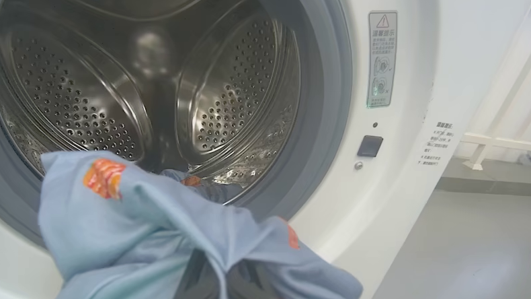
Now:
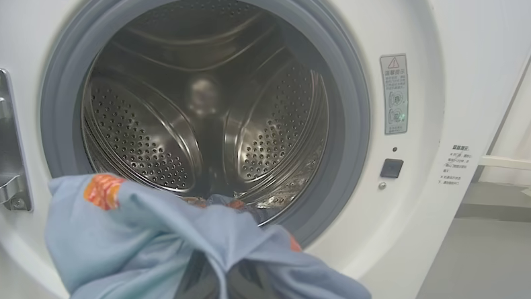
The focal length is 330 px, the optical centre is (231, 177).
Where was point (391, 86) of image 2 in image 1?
[378, 50]
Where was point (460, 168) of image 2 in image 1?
[441, 148]
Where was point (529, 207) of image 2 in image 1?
[470, 178]
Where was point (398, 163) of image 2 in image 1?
[378, 140]
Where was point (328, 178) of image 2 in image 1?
[300, 156]
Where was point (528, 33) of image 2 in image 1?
out of view
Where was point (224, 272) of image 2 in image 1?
on the gripper
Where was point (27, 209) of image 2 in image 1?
out of view
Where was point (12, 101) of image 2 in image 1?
out of view
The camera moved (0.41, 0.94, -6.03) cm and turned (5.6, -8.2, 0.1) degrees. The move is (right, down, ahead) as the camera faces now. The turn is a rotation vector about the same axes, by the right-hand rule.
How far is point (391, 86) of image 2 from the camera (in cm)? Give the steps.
Match in image 1: (378, 50)
Lens distortion: small
Corrected for the turn = (378, 50) rotated by (-5.6, 8.2, -0.1) degrees = (432, 77)
Shift in x = 432 - 391 = 41 px
Pixels from centre = 432 - 231 = 201 px
Depth = (focal length × move right - pixels from centre × move ahead) / shift = (330 × 0.41 - 201 × (-6.03)) / 41 = (135.3 - (-1212.03)) / 41 = 1347.33 / 41 = 32.9 cm
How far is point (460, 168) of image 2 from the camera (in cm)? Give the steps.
Match in image 1: (441, 148)
Lens distortion: small
Corrected for the turn = (441, 148) rotated by (-5.6, 8.2, -0.1) degrees = (513, 179)
Shift in x = 513 - 460 = 53 px
Pixels from centre = 513 - 231 = 282 px
Depth = (focal length × move right - pixels from centre × move ahead) / shift = (330 × 0.41 - 282 × (-6.03)) / 53 = (135.3 - (-1700.46)) / 53 = 1835.76 / 53 = 34.6 cm
